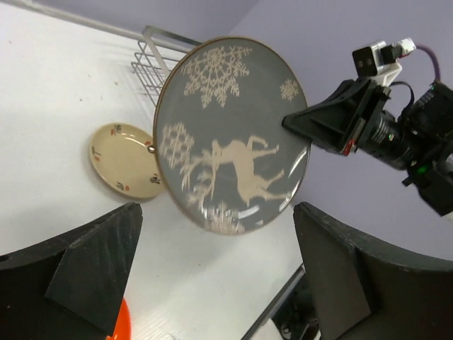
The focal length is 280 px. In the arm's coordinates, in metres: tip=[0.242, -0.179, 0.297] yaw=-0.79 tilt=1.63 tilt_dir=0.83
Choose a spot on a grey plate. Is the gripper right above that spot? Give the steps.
Grey plate: at (233, 134)
Where the gripper would land: (63, 321)
Gap right in the picture: about 0.056 m
Gap up in the picture: about 0.149 m
Picture right, in the arm's axes = (cos(yaw), sin(yaw)) = (cos(-0.79), sin(-0.79)) = (0.704, -0.710)
Picture up, in the arm's axes = (-sin(yaw), cos(yaw)) = (0.710, 0.704)
Move = gap right * picture right + gap up * picture up = 0.056 * (0.704, -0.710) + 0.149 * (0.710, 0.704) = (0.145, 0.065) m
New position = tip + move = (0.242, -0.179) + (0.145, 0.065) = (0.387, -0.114) m
Length of the move = sqrt(0.145^2 + 0.065^2) = 0.159 m
Lined up (within 0.02 m)? 0.159 >= 0.02, so no
